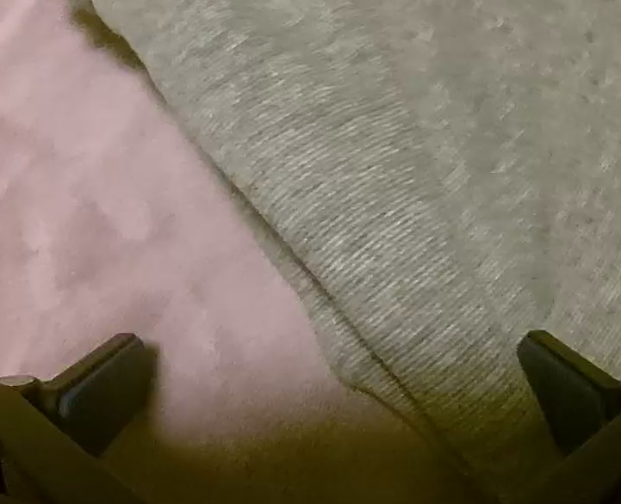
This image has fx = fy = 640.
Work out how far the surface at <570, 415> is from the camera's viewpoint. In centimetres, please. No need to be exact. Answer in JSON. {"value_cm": 12}
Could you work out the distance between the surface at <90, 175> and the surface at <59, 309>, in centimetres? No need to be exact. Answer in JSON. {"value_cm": 4}
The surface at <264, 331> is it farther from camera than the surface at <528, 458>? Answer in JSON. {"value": true}
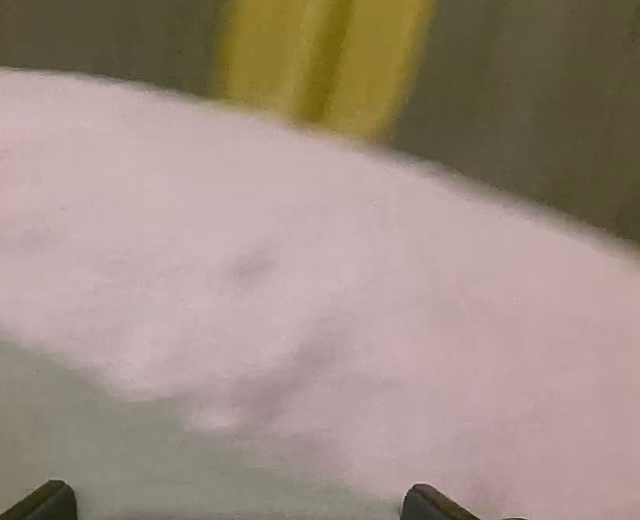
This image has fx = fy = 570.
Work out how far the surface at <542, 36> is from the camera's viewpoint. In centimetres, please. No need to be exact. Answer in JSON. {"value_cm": 98}
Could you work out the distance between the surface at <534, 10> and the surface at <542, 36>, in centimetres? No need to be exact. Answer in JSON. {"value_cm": 5}
